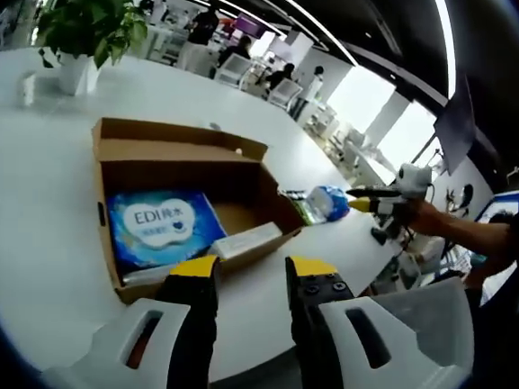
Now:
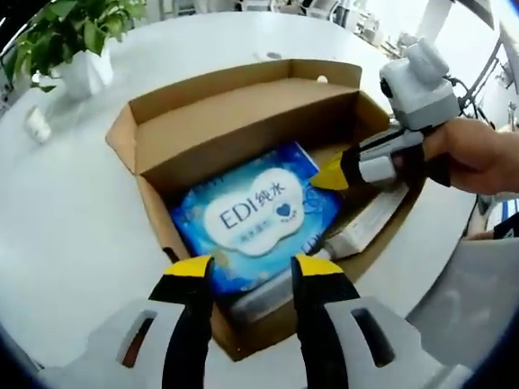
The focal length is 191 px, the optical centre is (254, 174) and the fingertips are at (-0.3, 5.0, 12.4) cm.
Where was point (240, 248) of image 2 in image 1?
[141, 238]
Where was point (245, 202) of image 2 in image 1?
[153, 211]
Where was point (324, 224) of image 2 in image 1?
[205, 244]
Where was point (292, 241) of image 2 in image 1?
[179, 247]
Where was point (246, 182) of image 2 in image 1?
[158, 201]
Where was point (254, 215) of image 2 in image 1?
[157, 221]
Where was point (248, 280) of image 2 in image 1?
[140, 260]
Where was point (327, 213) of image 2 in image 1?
[209, 238]
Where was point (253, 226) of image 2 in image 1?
[154, 228]
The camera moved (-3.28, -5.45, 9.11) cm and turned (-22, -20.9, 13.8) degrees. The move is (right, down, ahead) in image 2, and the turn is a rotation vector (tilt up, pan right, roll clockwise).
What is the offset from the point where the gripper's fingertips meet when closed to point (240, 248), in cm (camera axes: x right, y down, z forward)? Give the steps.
Match in image 1: (141, 238)
Lens distortion: too large to triangulate
Depth ≈ 16.8 cm
Right of the camera ≈ -1.3 cm
Down from the camera ≈ 7.0 cm
From the fingertips = (right, down, depth) - fingertips = (-1.3, 7.0, 16.8) - (-0.3, 5.0, 12.4) = (-1.0, 2.0, 4.4) cm
Is that point where the fingertips would close? no
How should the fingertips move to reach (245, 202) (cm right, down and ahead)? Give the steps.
Match in image 1: (153, 211)
Lens distortion: too large to triangulate
Depth ≈ 19.3 cm
Right of the camera = (x - centre x) × depth / focal length = (245 - 254) × 19.3 / 191 = -0.9 cm
Down from the camera = (y - centre y) × depth / focal length = (202 - 174) × 19.3 / 191 = 2.8 cm
From the fingertips = (right, down, depth) - fingertips = (-0.9, 2.8, 19.3) - (-0.3, 5.0, 12.4) = (-0.6, -2.2, 6.9) cm
Is that point where the fingertips would close? no
